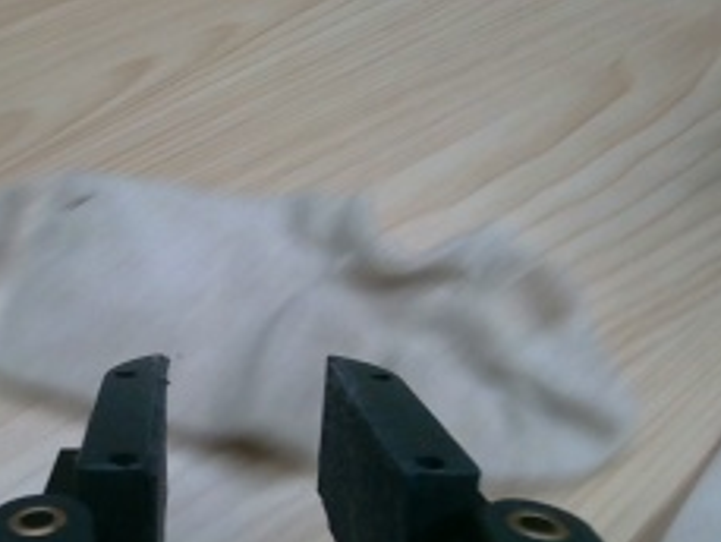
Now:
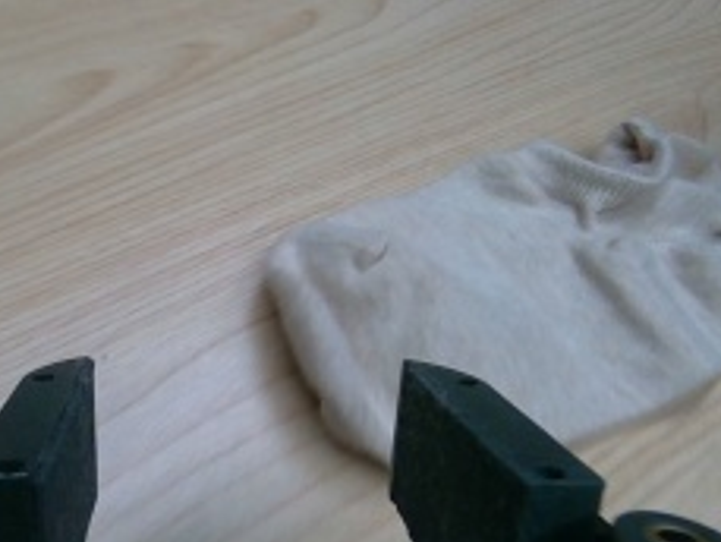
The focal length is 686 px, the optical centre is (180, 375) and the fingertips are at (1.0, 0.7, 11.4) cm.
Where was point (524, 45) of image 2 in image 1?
out of view
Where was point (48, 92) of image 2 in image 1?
[101, 80]
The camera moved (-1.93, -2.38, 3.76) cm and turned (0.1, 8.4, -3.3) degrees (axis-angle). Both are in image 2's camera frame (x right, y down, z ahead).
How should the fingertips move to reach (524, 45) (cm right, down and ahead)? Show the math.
Match in image 1: out of view, so can't triangulate
Depth ~ 24.2 cm
Right of the camera ~ 12.3 cm
Down from the camera ~ -11.8 cm
Offset = (right, down, depth) - fingertips = (12.3, -11.8, 24.2) - (1.0, 0.7, 11.4) = (11.3, -12.5, 12.8) cm
Between the fingers? no
